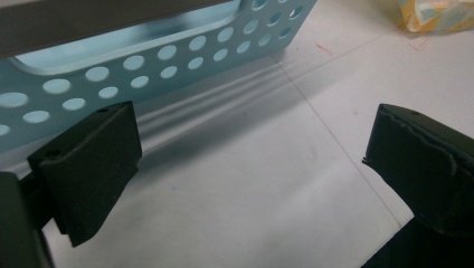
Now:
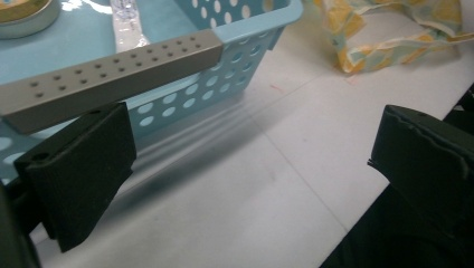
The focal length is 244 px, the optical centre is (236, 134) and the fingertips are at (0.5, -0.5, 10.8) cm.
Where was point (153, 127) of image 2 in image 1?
[176, 82]
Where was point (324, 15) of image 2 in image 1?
out of view
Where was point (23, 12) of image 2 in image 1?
out of view
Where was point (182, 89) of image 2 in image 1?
[214, 32]
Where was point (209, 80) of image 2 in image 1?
[247, 25]
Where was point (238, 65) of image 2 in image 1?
[285, 8]
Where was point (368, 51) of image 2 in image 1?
[443, 9]
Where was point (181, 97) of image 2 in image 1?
[212, 45]
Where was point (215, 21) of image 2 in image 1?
out of view
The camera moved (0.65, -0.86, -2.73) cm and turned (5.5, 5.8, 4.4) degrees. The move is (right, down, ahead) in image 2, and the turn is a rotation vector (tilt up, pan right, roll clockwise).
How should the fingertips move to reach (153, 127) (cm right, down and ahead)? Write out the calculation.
Same point in image 1: (176, 82)
Lens distortion: small
Corrected for the turn = (176, 82) rotated by (-5.5, -5.8, -4.4) degrees = (147, 111)
Parallax in y = 111 - 127 = -16 px
Pixels from centre = 111 - 134 = -23 px
Depth = (focal length * move down - pixels from centre * move ahead) / parallax = (244 * (-0.86) - (-23) * (-2.73)) / (-16) = (-209.84 - 62.79) / (-16) = -272.63 / (-16) = 17.0 cm
Right of the camera = (x - centre x) * depth / focal length = (153 - 236) * 17.0 / 244 = -5.8 cm
Down from the camera = (y - centre y) * depth / focal length = (127 - 134) * 17.0 / 244 = -0.5 cm
Offset = (right, down, depth) - fingertips = (-5.8, -0.5, 17.0) - (0.5, -0.5, 10.8) = (-6.3, 0.0, 6.2) cm
Between the fingers? no
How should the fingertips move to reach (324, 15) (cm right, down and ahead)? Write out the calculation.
Same point in image 1: out of view, so can't triangulate
Depth by eye ~ 23.3 cm
Right of the camera ~ 8.5 cm
Down from the camera ~ -11.5 cm
Offset = (right, down, depth) - fingertips = (8.5, -11.5, 23.3) - (0.5, -0.5, 10.8) = (8.0, -11.0, 12.5) cm
Between the fingers? no
